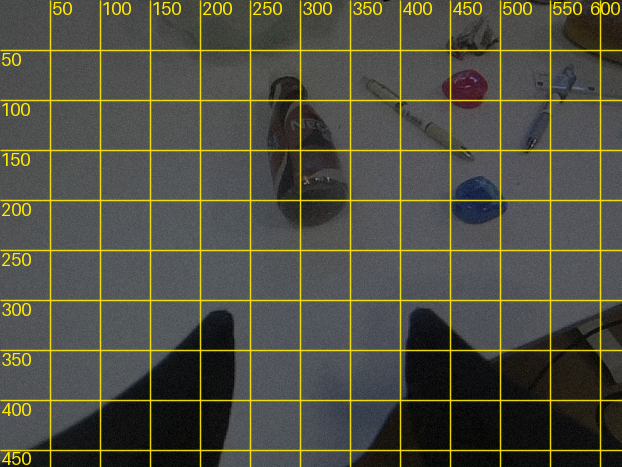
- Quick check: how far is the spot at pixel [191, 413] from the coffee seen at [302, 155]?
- 30 cm
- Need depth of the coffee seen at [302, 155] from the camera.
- 37 cm
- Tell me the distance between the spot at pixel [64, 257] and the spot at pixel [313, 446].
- 24 cm
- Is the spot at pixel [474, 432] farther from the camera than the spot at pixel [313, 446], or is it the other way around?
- the spot at pixel [313, 446]
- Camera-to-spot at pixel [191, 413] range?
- 8 cm
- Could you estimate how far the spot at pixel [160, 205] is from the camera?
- 41 cm
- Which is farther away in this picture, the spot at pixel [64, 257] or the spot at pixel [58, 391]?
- the spot at pixel [64, 257]
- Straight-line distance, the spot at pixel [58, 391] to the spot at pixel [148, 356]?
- 6 cm
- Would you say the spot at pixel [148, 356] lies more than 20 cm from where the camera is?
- yes
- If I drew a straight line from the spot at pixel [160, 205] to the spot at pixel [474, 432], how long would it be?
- 37 cm
